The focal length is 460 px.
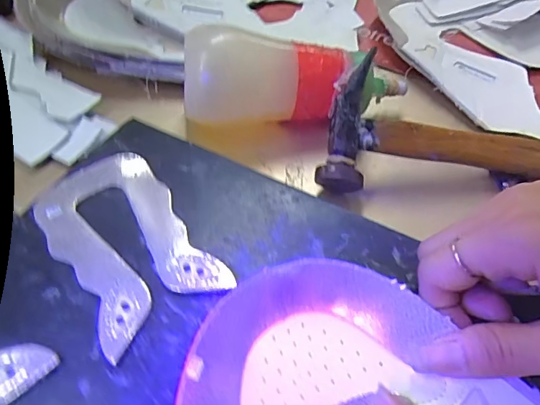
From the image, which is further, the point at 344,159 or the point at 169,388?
the point at 344,159

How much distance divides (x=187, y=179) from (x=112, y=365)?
0.361 ft

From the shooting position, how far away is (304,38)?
402mm

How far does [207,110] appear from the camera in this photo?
0.31m

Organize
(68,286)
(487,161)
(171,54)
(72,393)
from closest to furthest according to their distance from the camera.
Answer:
(72,393) < (68,286) < (487,161) < (171,54)

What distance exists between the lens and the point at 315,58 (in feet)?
0.99

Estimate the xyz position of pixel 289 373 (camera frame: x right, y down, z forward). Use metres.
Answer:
(0.009, 0.075, 0.201)

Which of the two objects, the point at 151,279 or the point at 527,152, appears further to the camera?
the point at 527,152

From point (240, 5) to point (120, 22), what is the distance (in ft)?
0.34

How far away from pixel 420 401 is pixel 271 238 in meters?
0.10

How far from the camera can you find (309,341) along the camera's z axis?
0.21 m

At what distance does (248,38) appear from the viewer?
30.0 centimetres

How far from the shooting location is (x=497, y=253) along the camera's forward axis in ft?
0.58

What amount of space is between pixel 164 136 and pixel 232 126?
0.156 ft

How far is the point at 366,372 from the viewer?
7.87 inches

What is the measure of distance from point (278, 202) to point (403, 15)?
0.27 meters

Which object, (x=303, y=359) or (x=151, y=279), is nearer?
(x=303, y=359)

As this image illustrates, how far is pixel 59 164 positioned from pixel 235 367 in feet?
0.61

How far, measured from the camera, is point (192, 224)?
0.25 m

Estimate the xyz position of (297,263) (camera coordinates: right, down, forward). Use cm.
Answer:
(1.3, 2.8, 21.1)

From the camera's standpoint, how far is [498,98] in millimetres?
353

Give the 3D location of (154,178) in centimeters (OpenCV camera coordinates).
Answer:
(-6.7, -1.4, 26.6)

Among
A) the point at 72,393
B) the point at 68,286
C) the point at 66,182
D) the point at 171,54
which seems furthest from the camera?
the point at 171,54
